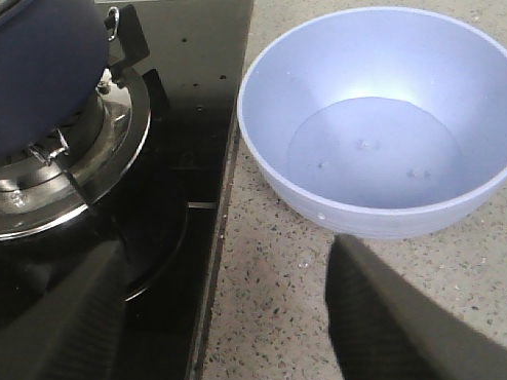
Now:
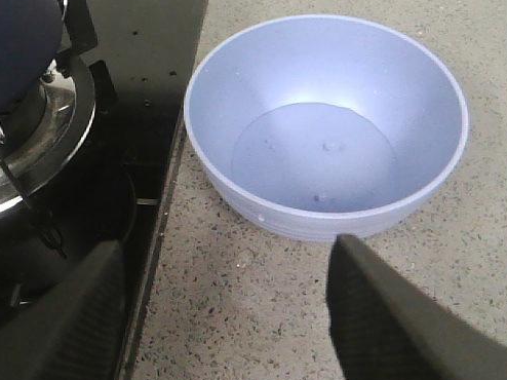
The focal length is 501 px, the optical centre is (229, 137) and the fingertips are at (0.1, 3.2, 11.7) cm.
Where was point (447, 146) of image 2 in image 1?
out of view
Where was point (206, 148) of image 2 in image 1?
[262, 149]
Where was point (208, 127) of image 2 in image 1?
[262, 128]
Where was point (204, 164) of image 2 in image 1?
[260, 165]
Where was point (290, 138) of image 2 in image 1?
[347, 134]
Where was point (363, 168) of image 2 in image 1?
[425, 162]
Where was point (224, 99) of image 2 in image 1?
[276, 99]
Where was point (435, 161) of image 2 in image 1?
[502, 151]
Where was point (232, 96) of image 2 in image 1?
[284, 95]
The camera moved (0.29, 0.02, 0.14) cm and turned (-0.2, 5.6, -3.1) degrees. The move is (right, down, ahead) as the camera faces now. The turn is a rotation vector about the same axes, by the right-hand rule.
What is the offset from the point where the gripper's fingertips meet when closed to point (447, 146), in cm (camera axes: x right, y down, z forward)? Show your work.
In image 1: out of view, so can't triangulate
Depth ≈ 26.0 cm
Right of the camera = (x − centre x) × depth ÷ focal length = (447 − 229) × 26.0 ÷ 501 = 11.3 cm
Down from the camera = (y − centre y) × depth ÷ focal length = (146 − 137) × 26.0 ÷ 501 = 0.5 cm
Offset = (right, down, depth) − fingertips = (11.3, 0.5, 26.0) − (0.1, 3.2, 11.7) = (11.2, -2.7, 14.3) cm
Between the fingers? no
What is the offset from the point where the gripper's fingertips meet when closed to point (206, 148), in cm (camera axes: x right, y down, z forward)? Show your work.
In image 1: (262, 149)
Lens distortion: small
With the camera's turn undone = (262, 149) rotated by (0.2, -5.6, 3.1) degrees = (212, 148)
Disparity in x = 212 − 206 = 6 px, too small to triangulate
Depth ≈ 28.8 cm
Right of the camera = (x − centre x) × depth ÷ focal length = (206 − 229) × 28.8 ÷ 501 = -1.3 cm
Down from the camera = (y − centre y) × depth ÷ focal length = (148 − 137) × 28.8 ÷ 501 = 0.6 cm
Offset = (right, down, depth) − fingertips = (-1.3, 0.6, 28.8) − (0.1, 3.2, 11.7) = (-1.4, -2.6, 17.1) cm
Between the fingers? no
